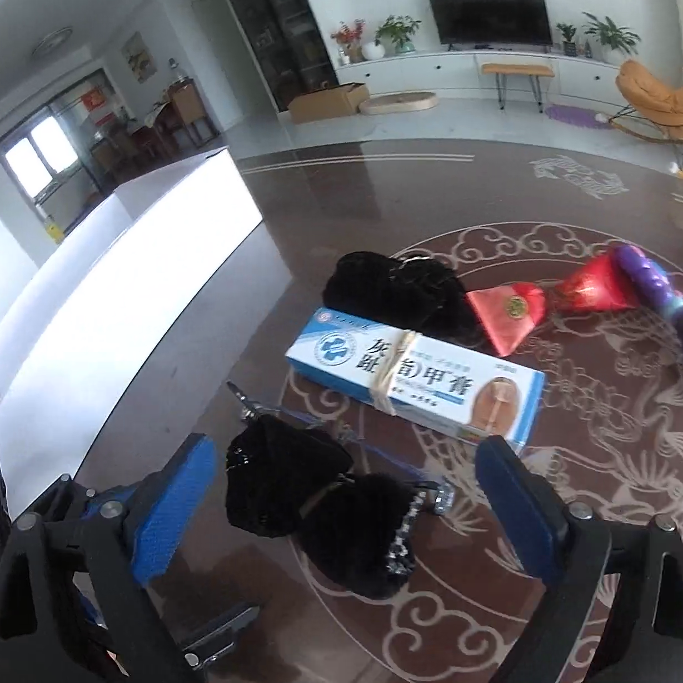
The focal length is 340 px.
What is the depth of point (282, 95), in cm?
259.3
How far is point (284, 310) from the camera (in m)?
0.273
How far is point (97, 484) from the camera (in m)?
0.220
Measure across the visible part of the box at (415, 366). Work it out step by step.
True size ≈ 4.5 cm
Edges: (401, 416), (425, 337)
Size in the image = sqrt((425 - 401)^2 + (416 - 337)^2) = 83 px
